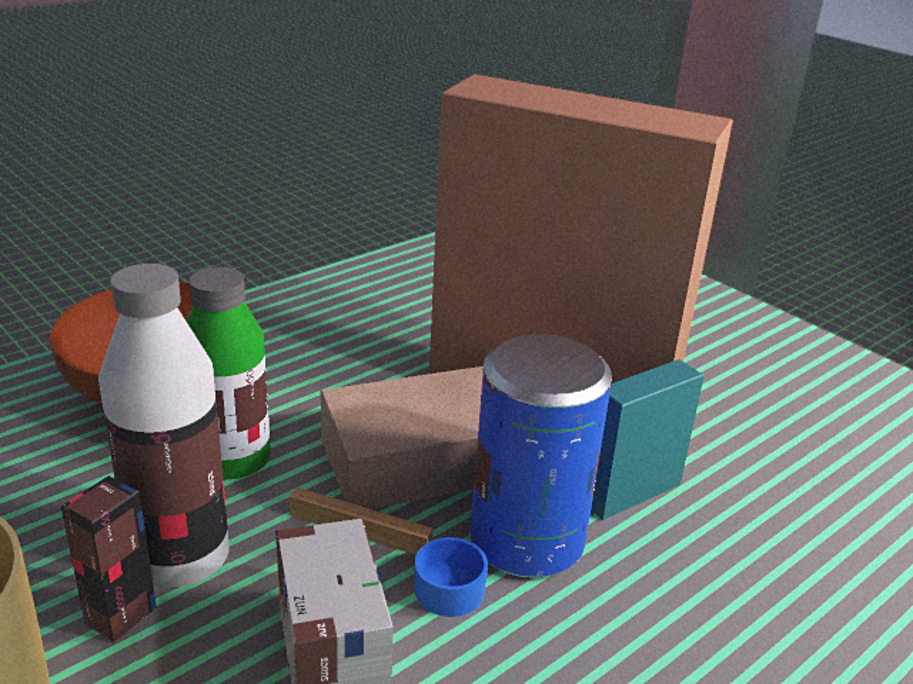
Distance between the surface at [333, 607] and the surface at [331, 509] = 121 millimetres
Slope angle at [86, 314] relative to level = 83 deg
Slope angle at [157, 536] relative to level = 90 deg
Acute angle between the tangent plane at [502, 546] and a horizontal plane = 90 deg
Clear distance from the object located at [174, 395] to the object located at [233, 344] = 37 millimetres
